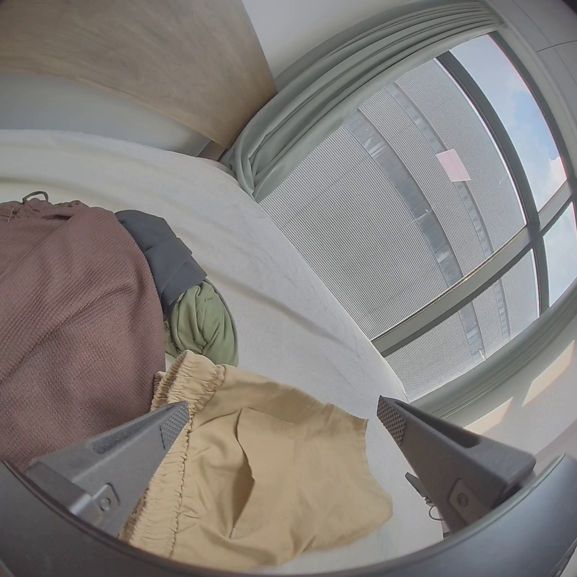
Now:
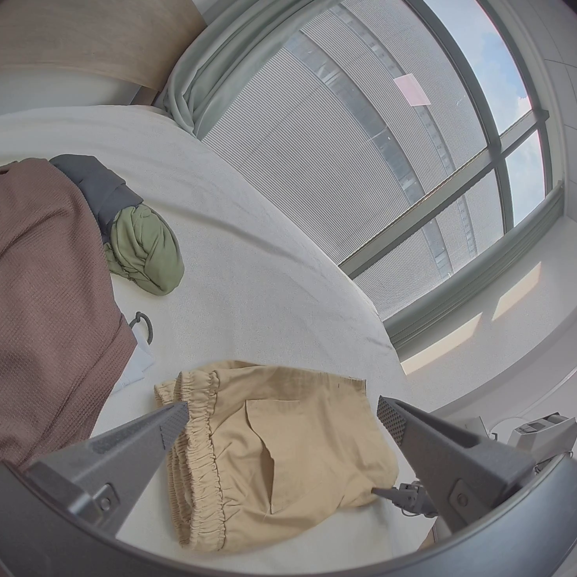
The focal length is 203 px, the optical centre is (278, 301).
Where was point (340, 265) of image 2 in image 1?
[373, 340]
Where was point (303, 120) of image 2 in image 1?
[355, 197]
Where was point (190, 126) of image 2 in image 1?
[251, 188]
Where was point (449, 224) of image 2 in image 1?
[484, 304]
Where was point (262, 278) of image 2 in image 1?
[305, 364]
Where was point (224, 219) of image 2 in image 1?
[275, 295]
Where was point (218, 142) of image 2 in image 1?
[273, 207]
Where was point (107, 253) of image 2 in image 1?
[165, 332]
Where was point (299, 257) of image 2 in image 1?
[338, 336]
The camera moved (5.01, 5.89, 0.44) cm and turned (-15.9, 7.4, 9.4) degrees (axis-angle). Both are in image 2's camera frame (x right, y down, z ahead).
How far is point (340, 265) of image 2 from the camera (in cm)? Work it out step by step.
In image 1: (373, 340)
Lens distortion: too large to triangulate
Depth ~ 154.0 cm
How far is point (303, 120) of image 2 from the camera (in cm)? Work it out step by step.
In image 1: (355, 197)
Lens distortion: too large to triangulate
Depth ~ 87.0 cm
